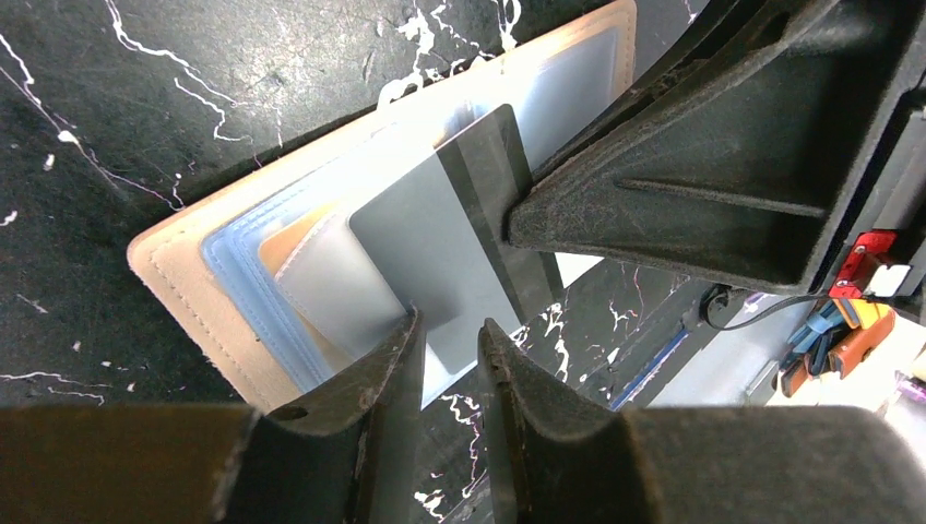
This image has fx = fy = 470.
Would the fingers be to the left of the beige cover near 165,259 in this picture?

No.

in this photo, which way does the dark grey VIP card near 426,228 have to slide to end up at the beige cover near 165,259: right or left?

Left.

